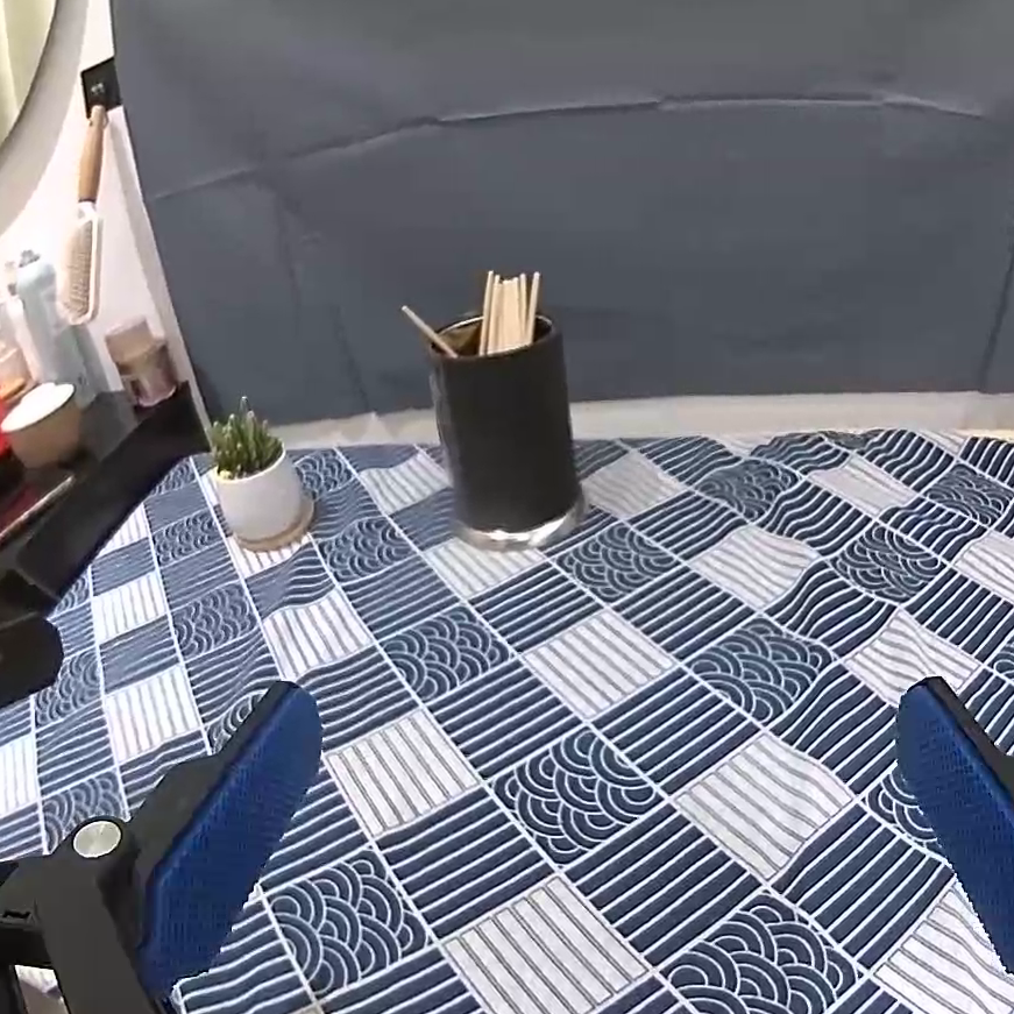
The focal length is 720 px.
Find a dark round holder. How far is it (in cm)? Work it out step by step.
Position in the image: (500, 409)
Opposite edges: (443, 443), (570, 427)
Span in pixels = √((570 − 443)² + (443 − 427)²) = 128 px
Actual span ≈ 10.0 cm
Depth = focal length × actual span / span in pixels = 720 × 10.0 / 128 = 56.2 cm
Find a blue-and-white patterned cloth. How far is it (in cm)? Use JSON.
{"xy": [603, 876], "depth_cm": 33.3}
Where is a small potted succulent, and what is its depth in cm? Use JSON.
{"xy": [254, 476], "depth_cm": 56.2}
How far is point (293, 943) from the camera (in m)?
0.297
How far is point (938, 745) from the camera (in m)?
0.099
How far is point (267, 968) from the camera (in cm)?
28.1
